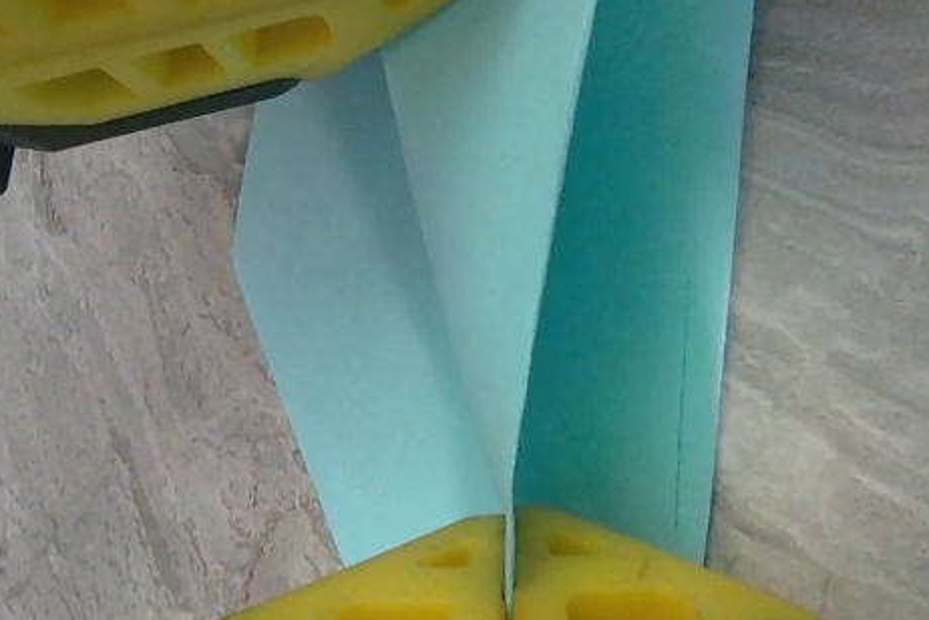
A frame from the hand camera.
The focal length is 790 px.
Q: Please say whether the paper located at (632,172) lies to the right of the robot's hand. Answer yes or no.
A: Yes.
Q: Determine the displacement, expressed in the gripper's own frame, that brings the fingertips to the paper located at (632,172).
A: 1.5 cm to the right; 4.0 cm up; 2.1 cm forward.
